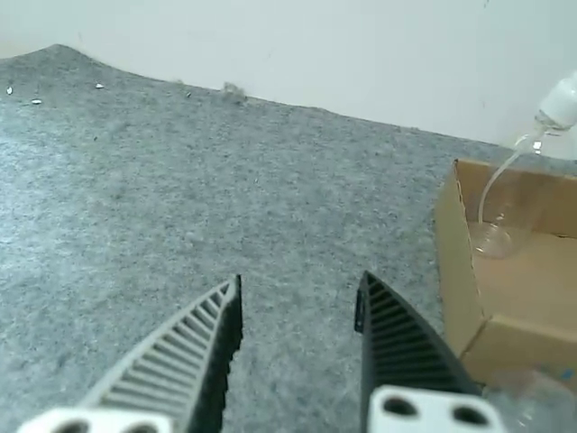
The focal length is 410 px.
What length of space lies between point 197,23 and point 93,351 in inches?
14.84

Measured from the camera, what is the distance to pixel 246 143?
1.345 ft

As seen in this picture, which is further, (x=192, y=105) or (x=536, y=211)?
(x=192, y=105)

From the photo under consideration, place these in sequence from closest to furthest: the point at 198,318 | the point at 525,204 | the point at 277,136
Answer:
the point at 198,318, the point at 525,204, the point at 277,136

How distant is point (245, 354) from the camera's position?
23.0 centimetres

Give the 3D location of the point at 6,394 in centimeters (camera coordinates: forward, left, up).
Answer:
(20.5, 14.3, -8.9)

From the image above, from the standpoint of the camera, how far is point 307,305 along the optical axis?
0.851 feet

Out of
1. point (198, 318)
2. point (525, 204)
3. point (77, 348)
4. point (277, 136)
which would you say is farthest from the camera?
point (277, 136)

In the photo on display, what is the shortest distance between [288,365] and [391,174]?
0.223 meters

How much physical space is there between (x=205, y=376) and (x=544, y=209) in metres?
0.319

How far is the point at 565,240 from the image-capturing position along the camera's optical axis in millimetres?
324

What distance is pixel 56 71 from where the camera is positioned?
0.493m

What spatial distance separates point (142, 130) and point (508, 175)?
336 millimetres

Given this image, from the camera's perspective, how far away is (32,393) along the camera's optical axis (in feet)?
0.675

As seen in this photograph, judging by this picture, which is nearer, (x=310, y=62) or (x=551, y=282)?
(x=551, y=282)

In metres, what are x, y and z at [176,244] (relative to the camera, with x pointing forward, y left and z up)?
(0.294, 0.081, -0.019)

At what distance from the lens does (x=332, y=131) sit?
1.451 feet

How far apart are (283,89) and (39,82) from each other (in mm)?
284

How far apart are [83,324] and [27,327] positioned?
0.101 ft

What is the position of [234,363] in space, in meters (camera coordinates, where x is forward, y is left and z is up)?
(0.225, 0.030, -0.080)

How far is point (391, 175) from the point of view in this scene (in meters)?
0.384

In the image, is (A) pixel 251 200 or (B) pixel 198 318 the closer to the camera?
(B) pixel 198 318

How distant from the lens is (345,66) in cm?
44.6
